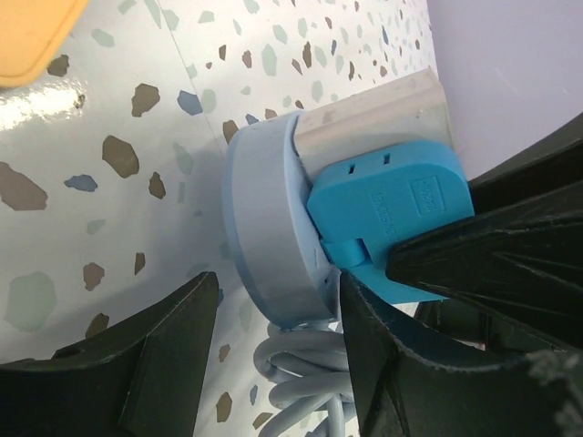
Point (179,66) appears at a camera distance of 17.9 cm.
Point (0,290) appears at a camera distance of 12.0 cm.
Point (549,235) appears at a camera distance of 10.2 cm.
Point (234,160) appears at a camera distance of 13.9 cm.
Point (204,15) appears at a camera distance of 19.3 cm.
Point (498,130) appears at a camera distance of 61.0 cm.
